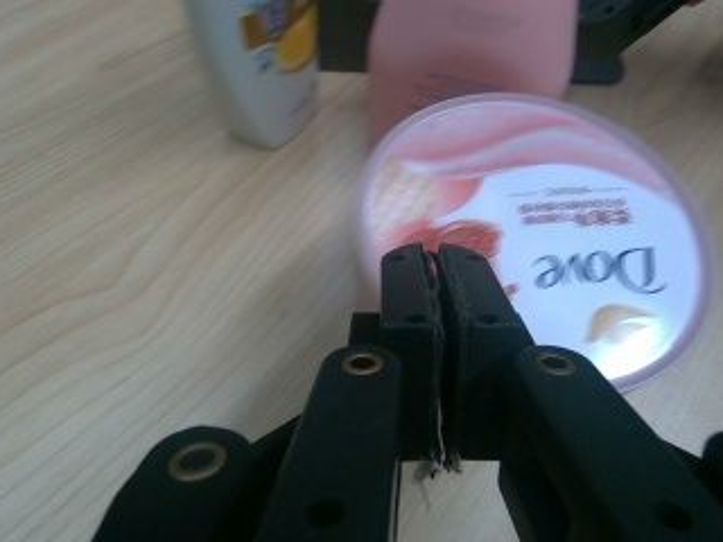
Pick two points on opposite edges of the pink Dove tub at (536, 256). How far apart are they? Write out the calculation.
Actual size ≈ 9.4 cm
Edges: (373, 156), (709, 294)
Size in the image = √((709 - 373)² + (294 - 156)²) = 363 px
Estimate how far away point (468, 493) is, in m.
0.161
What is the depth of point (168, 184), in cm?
21.2
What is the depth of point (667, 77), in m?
0.277
